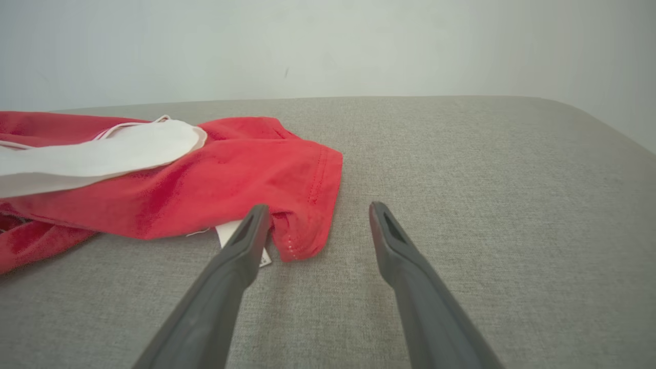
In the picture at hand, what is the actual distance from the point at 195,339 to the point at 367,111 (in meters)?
0.31

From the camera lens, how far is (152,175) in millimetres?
171

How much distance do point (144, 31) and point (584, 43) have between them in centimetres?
85.5

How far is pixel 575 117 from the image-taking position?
31.0cm

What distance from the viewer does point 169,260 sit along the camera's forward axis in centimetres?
15.9

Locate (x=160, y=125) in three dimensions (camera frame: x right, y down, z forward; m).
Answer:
(-0.149, -0.068, 0.217)

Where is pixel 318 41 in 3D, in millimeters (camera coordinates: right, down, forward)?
(-24, -315, 485)

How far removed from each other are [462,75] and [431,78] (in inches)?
2.37

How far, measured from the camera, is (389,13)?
0.45 meters

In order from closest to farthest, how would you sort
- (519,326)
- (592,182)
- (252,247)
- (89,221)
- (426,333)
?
(426,333) → (252,247) → (519,326) → (89,221) → (592,182)

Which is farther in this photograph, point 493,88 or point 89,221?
point 493,88

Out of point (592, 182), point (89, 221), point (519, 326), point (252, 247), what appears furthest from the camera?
point (592, 182)

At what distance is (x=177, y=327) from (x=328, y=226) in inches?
4.23

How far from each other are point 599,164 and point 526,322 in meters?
0.20

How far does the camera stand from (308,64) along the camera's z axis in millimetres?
512

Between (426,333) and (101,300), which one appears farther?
(101,300)

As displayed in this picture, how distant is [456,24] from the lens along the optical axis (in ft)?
1.49

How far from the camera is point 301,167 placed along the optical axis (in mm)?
174

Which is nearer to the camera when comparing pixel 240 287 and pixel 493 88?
pixel 240 287

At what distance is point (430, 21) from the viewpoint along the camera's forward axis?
45.4 cm

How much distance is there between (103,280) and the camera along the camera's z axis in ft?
0.49

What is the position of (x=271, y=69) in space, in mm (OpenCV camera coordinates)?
(-122, -280, 521)

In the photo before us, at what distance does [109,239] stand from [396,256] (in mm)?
198
